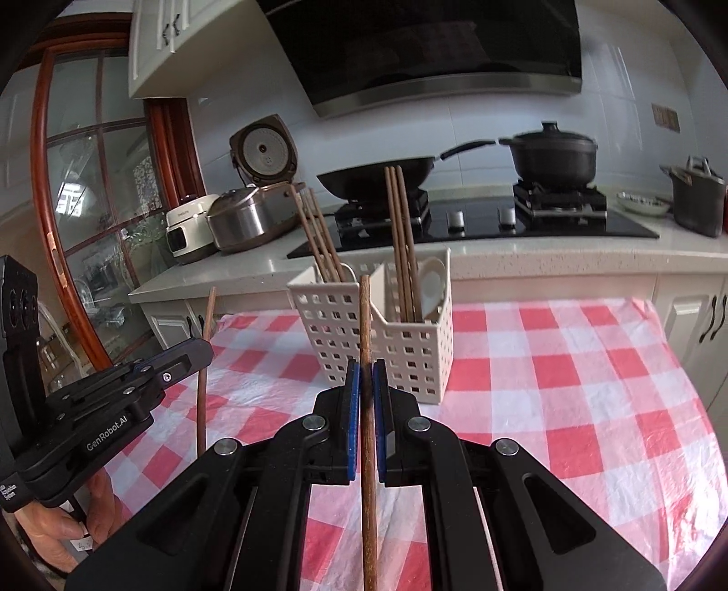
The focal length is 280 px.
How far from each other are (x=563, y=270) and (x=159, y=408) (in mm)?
687

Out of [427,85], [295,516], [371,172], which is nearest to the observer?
[295,516]

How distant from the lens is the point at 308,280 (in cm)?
30.5

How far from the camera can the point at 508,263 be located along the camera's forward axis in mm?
382

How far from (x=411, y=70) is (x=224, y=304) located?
85.7 centimetres

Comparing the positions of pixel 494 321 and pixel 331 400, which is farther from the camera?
pixel 494 321

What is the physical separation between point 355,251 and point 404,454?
47.6 centimetres

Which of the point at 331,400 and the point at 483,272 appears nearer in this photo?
the point at 331,400

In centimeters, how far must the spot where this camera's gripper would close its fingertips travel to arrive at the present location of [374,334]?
13.6

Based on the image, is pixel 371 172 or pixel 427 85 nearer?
pixel 371 172

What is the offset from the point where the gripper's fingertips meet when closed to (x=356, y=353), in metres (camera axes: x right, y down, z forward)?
(-0.010, 0.018, 0.159)

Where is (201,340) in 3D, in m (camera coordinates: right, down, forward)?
(-0.107, 0.026, 0.161)

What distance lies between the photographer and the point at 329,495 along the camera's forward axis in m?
0.210

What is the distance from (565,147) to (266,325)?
0.737 meters

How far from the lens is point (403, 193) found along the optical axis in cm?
28.8

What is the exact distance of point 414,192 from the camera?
2.177 ft

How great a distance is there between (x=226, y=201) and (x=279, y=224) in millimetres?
188

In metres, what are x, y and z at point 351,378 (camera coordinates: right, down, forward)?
(-0.005, 0.030, 0.106)

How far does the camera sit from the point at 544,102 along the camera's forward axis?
0.631m

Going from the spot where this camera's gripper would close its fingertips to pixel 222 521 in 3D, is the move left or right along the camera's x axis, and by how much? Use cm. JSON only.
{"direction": "left", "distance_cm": 3.4}

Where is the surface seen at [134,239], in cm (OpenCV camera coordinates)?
(-123.9, -32.9, 110.2)

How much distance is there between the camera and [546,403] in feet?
0.789

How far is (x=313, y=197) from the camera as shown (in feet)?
1.080

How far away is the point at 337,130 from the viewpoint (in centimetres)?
90.3

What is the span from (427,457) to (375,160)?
40.33 inches

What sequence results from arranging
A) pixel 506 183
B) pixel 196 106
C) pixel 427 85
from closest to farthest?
pixel 427 85, pixel 506 183, pixel 196 106

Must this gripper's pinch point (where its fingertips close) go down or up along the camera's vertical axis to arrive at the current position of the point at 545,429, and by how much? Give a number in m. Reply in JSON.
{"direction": "down", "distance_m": 0.091}
